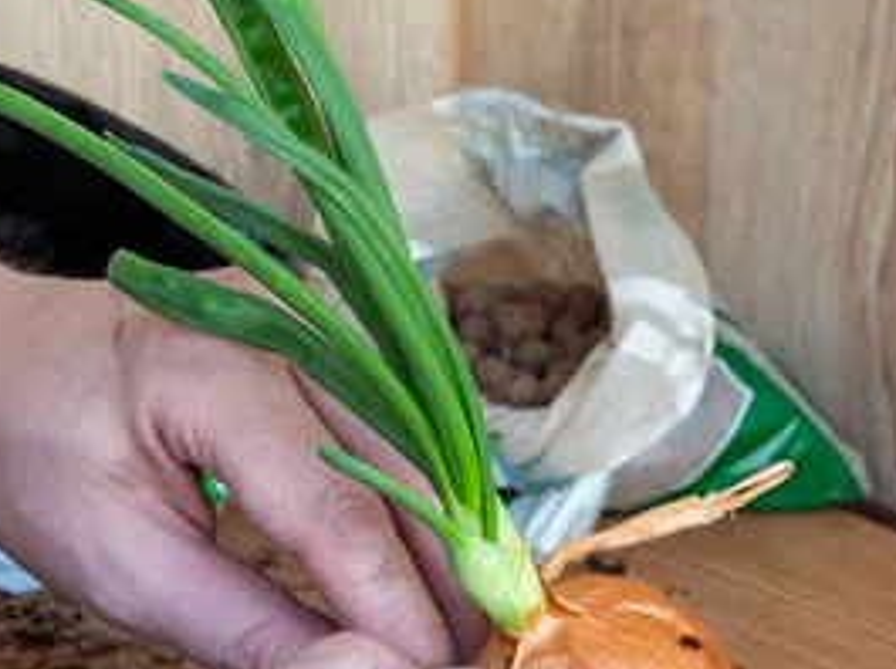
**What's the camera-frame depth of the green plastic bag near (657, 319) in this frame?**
Close to 136.7 centimetres.

